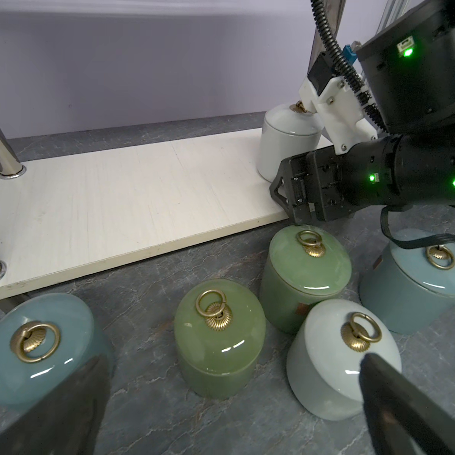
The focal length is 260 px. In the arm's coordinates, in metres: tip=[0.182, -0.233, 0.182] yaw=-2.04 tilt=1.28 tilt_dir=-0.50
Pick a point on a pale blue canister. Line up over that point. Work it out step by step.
Pale blue canister: at (46, 337)
Where the gripper would land: (209, 446)
Gap right in the image ~ -0.121 m
Gap up in the image ~ 0.045 m
Image right, in the arm's axes = (cos(yaw), sin(yaw)) = (cos(-2.04), sin(-2.04)) = (-0.452, -0.892)
Image up, in the arm's axes = (-sin(yaw), cos(yaw)) = (0.892, -0.452)
Move = gap right * image right + gap up * image up = -0.121 * (-0.452, -0.892) + 0.045 * (0.892, -0.452) = (0.095, 0.088) m
New position = tip + move = (0.182, -0.233) + (0.095, 0.088) = (0.277, -0.145) m
Distance to move = sqrt(0.095**2 + 0.088**2) = 0.129 m
Lined up before the move (within 0.02 m)? 0.129 >= 0.02, so no
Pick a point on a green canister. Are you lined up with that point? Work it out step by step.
Green canister: at (218, 316)
Where the gripper would land: (209, 446)
Gap right in the image ~ 0.001 m
Gap up in the image ~ 0.062 m
Image right, in the arm's axes = (cos(yaw), sin(yaw)) = (cos(-2.04), sin(-2.04)) = (-0.452, -0.892)
Image up, in the arm's axes = (-sin(yaw), cos(yaw)) = (0.892, -0.452)
Move = gap right * image right + gap up * image up = 0.001 * (-0.452, -0.892) + 0.062 * (0.892, -0.452) = (0.055, -0.029) m
New position = tip + move = (0.182, -0.233) + (0.055, -0.029) = (0.237, -0.262) m
Distance to move = sqrt(0.055**2 + (-0.029)**2) = 0.062 m
Lined up (within 0.02 m)? 0.062 >= 0.02, so no
